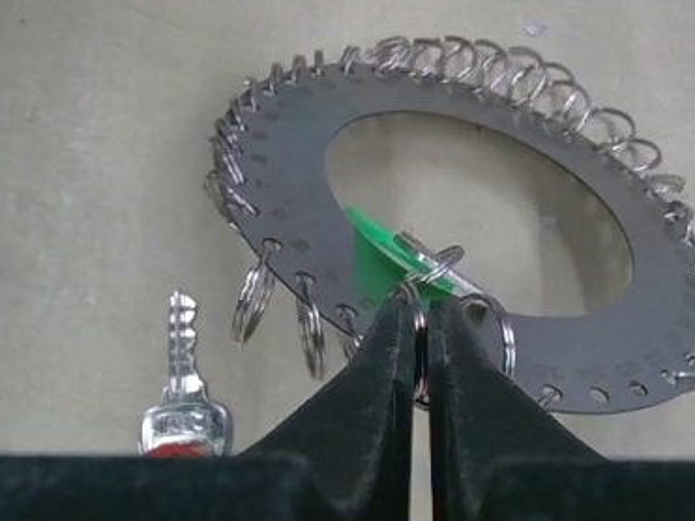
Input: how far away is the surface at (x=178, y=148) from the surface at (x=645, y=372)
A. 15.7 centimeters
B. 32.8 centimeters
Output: A
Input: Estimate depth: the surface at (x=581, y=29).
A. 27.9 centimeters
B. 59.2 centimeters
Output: A
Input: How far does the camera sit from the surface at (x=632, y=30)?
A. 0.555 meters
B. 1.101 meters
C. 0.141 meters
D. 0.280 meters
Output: D
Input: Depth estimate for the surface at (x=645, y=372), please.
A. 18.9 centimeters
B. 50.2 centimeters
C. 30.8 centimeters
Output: A
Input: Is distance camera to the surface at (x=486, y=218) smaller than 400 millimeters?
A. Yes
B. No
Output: A
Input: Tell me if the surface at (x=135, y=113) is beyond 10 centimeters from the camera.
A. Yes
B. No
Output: A
